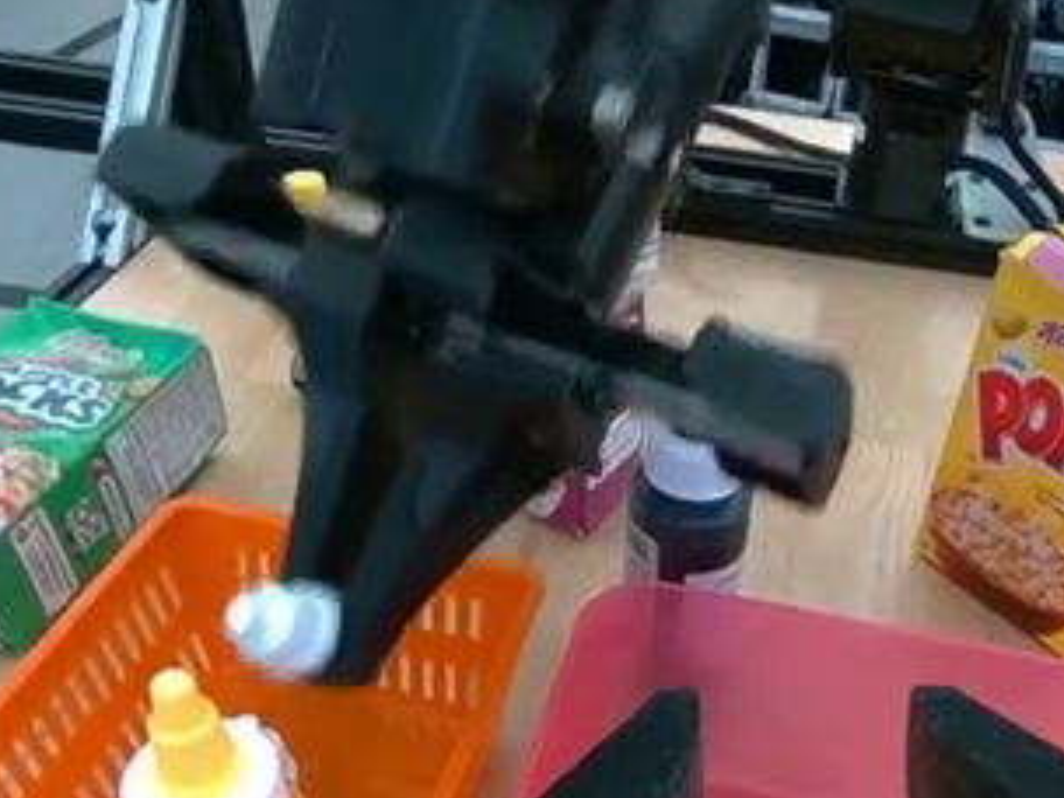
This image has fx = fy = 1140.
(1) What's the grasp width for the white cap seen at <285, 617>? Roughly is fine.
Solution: 22 mm
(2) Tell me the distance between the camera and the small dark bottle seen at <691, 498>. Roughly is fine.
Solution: 298 mm
